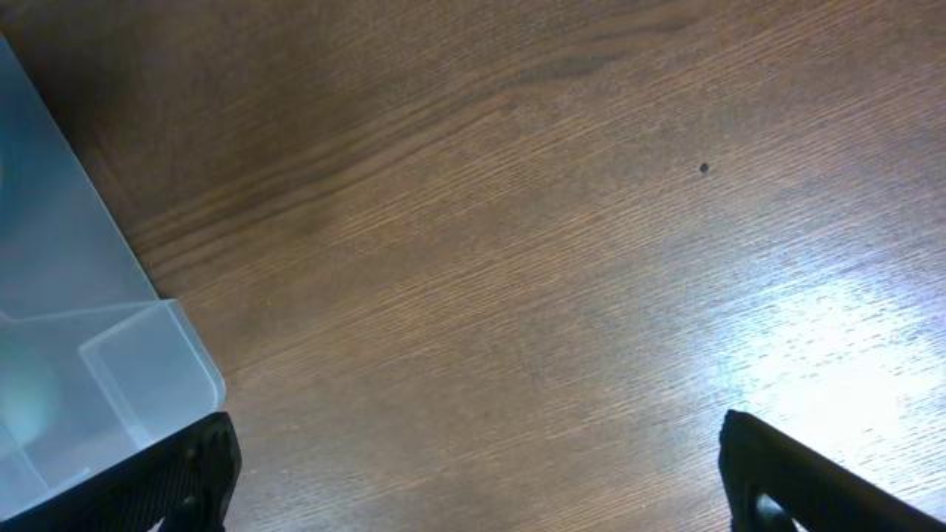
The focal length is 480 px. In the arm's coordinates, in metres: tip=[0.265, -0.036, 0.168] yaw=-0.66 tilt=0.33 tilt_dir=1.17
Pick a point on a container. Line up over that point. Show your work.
Container: at (110, 376)
Spot straight below the gripper: (498, 292)
Error right in the image ≈ -0.245 m
Error up in the image ≈ -0.059 m
Image right, in the arm's axes = (cos(yaw), sin(yaw)) = (cos(-0.66), sin(-0.66)) = (0.790, -0.613)
Image up, in the arm's axes = (-sin(yaw), cos(yaw)) = (0.613, 0.790)
Move = error right · image right + error up · image up = -0.245 · (0.790, -0.613) + (-0.059) · (0.613, 0.790) = (-0.230, 0.104) m
New position = tip + move = (0.265, -0.036) + (-0.230, 0.104) = (0.035, 0.068) m
Distance to move = √((-0.230)² + 0.104²) = 0.252 m
Lined up before moving (within 0.02 m)? 0.252 ≥ 0.02, so no
